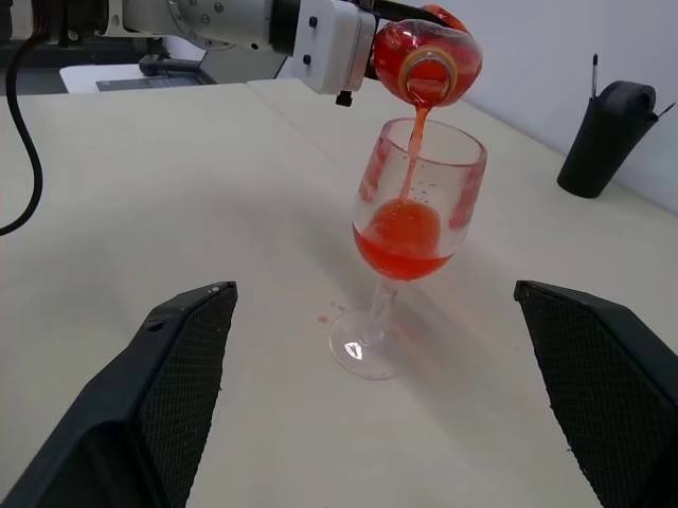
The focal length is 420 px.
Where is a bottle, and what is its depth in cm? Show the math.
Position in the image: (427, 62)
Edge pixels: (395, 22), (460, 97)
Size in the image = √((460 - 395)² + (97 - 22)²) = 99 px
True size ≈ 5.6 cm
Distance = focal length · true size / size in the image = 420 · 5.6 / 99 = 23.8 cm
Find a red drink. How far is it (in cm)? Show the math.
Position in the image: (398, 242)
Edge pixels: (361, 253), (440, 227)
Size in the image = √((440 - 361)² + (253 - 227)²) = 83 px
True size ≈ 4.9 cm
Distance = focal length · true size / size in the image = 420 · 4.9 / 83 = 24.8 cm
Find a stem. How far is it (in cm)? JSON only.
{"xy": [373, 333], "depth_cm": 33.5}
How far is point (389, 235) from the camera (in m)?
0.239
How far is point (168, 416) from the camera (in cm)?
6.5
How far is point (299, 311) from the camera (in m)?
0.344
